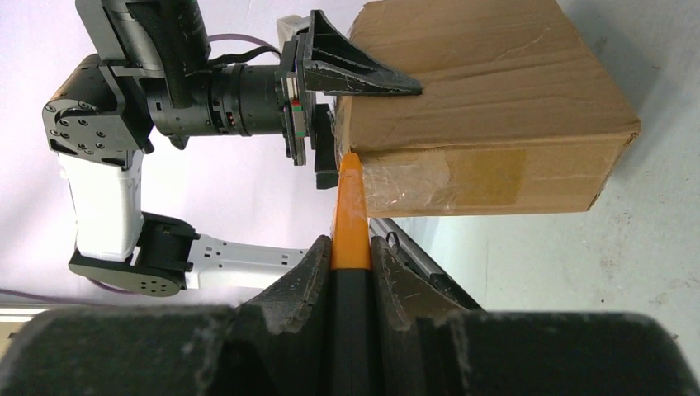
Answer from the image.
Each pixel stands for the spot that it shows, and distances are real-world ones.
Now find how far the spot at pixel <235, 246> is from the spot at pixel <21, 182>. No need to be exact. Tell me briefly.
Roughly 57 cm in a straight line.
Is the spot at pixel <539, 157> at less than 10 cm from the camera? True or false?
false
please estimate depth for the spot at pixel <89, 106>
No need to be exact. Tell me briefly.
Looks like 27 cm.
From this vantage point, how far off is the spot at pixel <235, 246>? No need to be exact. Answer in a sentence.
It's roughly 50 cm from the lens.
How far does the spot at pixel <417, 129> lie from the point of view of this shot? No need to be exact. Answer in a sentence.
I'd estimate 22 cm.
Straight-line distance, the spot at pixel <89, 106> to the spot at pixel <583, 300>? No need to be exact. Tell me briefly.
Around 40 cm.
camera to the spot at pixel <583, 300> distance pls
No need to be exact. Answer in a sentence.
I'd estimate 27 cm.
For the spot at pixel <21, 182> and the spot at pixel <609, 45>, whose distance to the camera is larger? Tell me briefly.
The spot at pixel <21, 182>, by depth.
